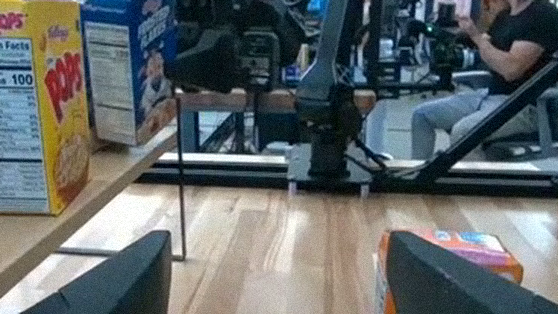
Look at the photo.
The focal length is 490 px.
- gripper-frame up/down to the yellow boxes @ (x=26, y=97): Up by 0.003 m
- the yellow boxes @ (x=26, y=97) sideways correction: Left by 0.125 m
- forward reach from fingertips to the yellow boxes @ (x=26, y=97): 0.159 m
